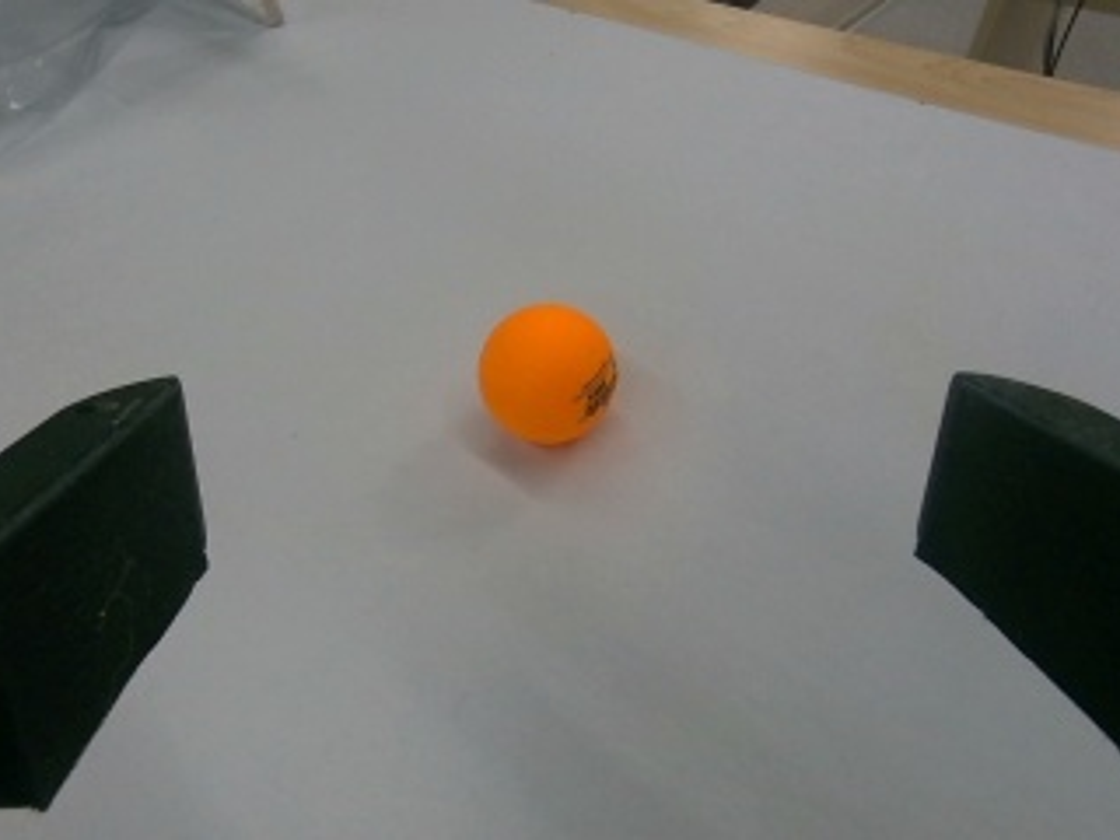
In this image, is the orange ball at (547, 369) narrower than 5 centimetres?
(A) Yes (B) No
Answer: A
